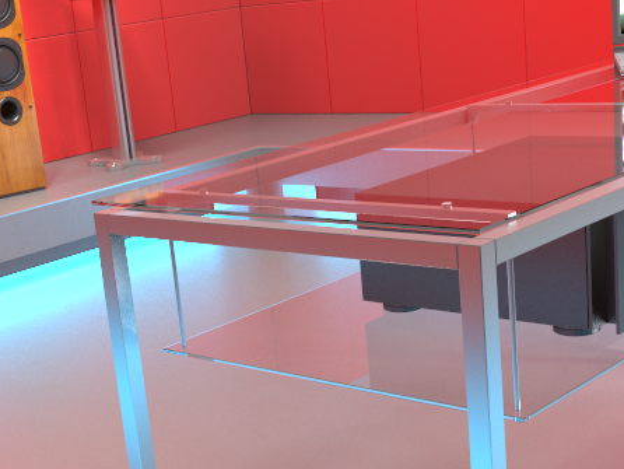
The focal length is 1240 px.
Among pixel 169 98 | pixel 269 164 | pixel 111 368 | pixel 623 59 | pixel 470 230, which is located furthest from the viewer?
pixel 169 98

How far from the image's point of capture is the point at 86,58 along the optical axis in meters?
5.21

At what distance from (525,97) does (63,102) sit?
11.2ft

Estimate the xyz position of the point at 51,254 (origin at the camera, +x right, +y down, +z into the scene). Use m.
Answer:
(-0.94, 0.07, 4.40)

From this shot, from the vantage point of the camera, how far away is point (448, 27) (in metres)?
5.19

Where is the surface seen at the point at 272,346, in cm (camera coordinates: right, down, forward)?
(-5, 14, 156)

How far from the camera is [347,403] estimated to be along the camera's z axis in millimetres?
2708

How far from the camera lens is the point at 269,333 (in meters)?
1.61

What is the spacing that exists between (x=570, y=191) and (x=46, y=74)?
4.07 meters

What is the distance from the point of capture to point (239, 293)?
372 centimetres

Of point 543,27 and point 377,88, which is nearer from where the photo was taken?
point 543,27

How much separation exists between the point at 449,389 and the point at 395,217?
229mm

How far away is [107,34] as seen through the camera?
4.67 m

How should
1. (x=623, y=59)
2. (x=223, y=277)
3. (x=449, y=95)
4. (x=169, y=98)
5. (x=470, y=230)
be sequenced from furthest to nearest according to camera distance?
1. (x=169, y=98)
2. (x=449, y=95)
3. (x=223, y=277)
4. (x=623, y=59)
5. (x=470, y=230)

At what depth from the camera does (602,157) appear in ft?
4.71

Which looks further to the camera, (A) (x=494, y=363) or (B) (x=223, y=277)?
(B) (x=223, y=277)

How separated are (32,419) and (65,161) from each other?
2.43 metres

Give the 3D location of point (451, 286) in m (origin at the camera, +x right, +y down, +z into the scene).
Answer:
(0.17, 0.07, 1.57)

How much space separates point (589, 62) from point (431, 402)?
3.71 meters

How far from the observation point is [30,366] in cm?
319

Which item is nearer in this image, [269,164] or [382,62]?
[269,164]

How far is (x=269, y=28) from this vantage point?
19.1 ft

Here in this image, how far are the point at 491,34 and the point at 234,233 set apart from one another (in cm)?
388
